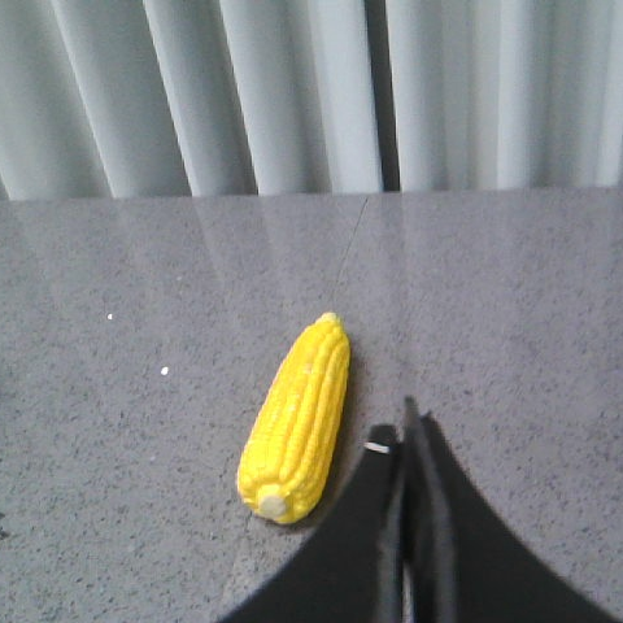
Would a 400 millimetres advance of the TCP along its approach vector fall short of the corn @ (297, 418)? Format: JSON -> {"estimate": false}
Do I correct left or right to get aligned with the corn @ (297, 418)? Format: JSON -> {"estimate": "left"}
